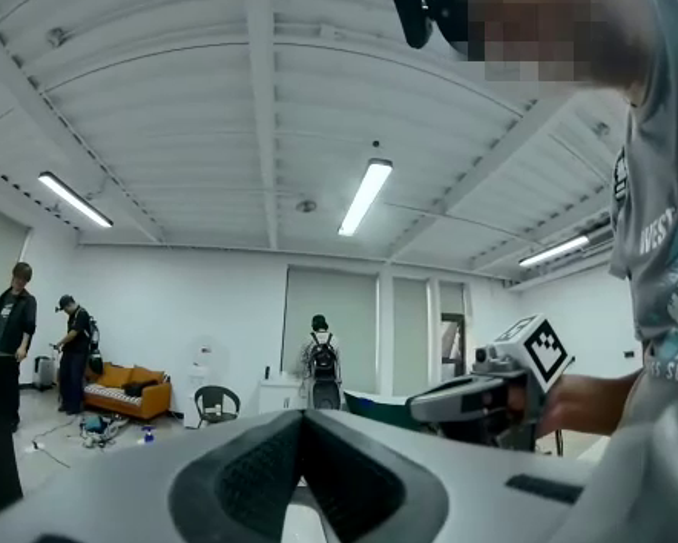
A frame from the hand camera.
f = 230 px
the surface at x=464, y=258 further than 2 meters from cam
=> yes
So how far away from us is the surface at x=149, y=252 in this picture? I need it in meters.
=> 3.03 meters
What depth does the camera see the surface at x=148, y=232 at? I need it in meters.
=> 2.63 meters
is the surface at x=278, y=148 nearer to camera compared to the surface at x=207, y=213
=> yes
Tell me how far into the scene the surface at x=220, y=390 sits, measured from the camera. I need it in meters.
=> 2.26 meters
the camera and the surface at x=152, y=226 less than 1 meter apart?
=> no
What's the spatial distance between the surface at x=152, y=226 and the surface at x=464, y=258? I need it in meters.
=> 5.22 meters
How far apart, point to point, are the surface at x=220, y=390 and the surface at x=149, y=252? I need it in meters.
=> 2.57 meters
